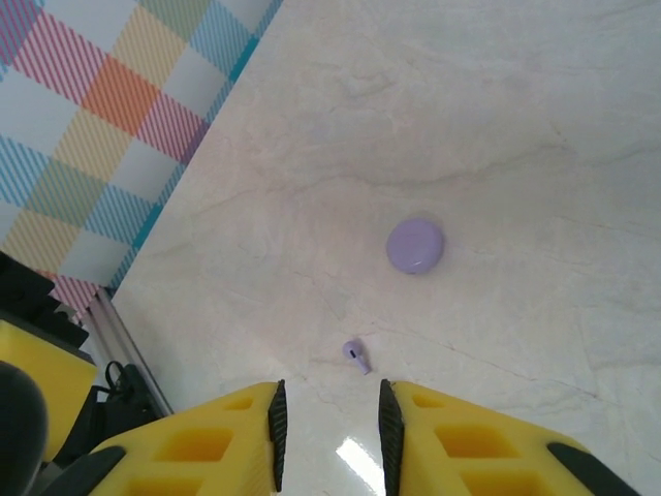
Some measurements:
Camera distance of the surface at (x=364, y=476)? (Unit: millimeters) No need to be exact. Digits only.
326
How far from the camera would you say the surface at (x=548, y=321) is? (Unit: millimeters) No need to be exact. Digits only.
283
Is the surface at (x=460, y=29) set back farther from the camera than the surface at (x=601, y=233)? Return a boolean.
True
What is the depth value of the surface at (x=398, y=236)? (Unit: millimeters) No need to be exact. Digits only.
358
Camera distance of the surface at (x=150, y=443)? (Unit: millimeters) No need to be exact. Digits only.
63
